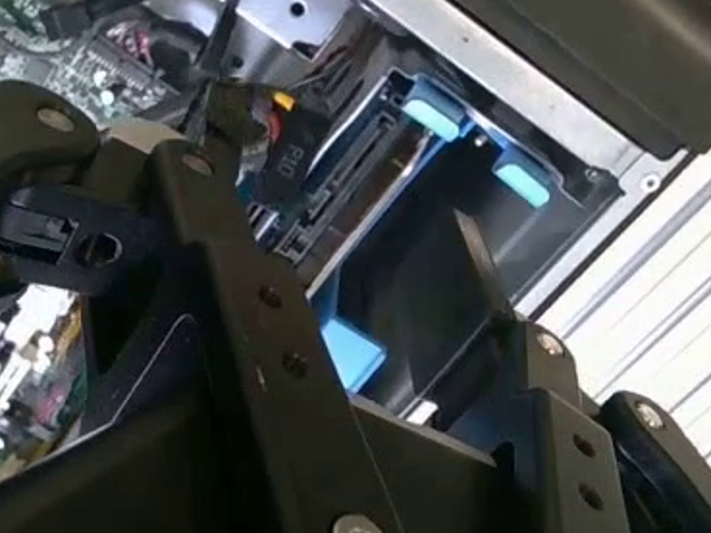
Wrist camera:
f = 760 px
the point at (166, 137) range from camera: 120 millimetres.
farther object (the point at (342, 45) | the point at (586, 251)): The point at (342, 45).
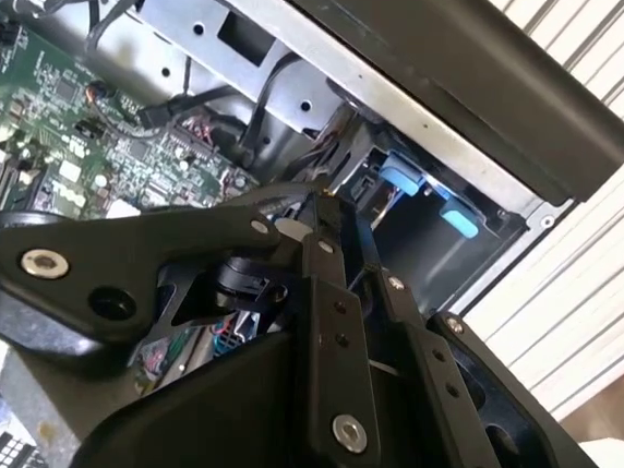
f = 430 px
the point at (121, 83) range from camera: 306 millimetres.
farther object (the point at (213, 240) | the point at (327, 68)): The point at (327, 68).
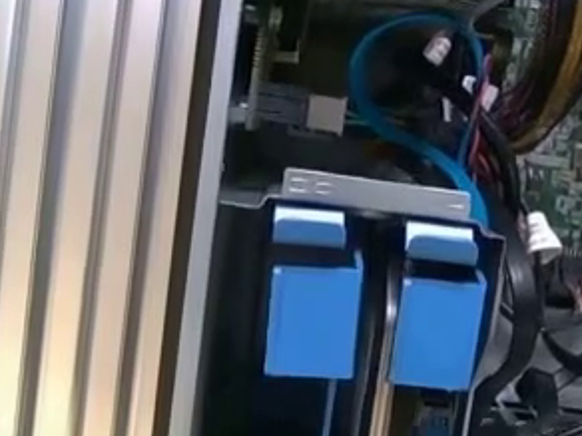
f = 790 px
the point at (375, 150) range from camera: 239 millimetres.
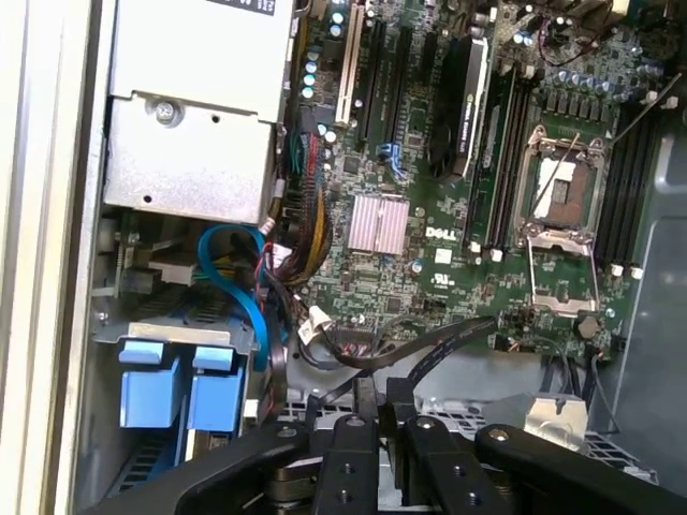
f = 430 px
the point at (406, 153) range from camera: 333 millimetres.
